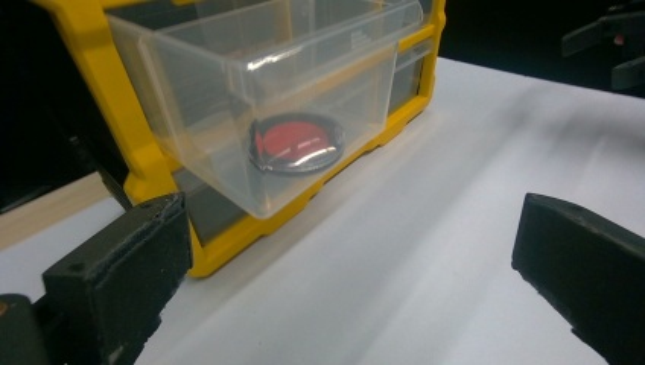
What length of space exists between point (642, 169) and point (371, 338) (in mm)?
370

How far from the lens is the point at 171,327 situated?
0.247m

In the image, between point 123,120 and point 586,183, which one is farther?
point 586,183

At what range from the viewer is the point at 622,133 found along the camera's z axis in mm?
424

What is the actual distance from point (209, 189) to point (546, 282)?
22.3 cm

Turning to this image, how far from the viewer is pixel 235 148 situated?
0.145 metres

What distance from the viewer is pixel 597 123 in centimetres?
44.3

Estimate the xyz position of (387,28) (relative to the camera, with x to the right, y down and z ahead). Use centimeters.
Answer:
(3.0, -7.2, 15.3)

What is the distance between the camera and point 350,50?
0.140 metres

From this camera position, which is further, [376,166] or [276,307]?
[376,166]

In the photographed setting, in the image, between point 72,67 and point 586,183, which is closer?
point 72,67

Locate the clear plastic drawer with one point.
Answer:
[266, 98]

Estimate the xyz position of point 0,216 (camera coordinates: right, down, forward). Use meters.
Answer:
(-0.335, 0.035, 0.342)

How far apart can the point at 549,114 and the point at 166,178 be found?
50.4cm

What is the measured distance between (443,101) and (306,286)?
0.374m

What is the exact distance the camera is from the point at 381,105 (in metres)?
0.211

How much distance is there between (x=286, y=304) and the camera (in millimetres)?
259

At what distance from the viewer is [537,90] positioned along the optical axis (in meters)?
0.523
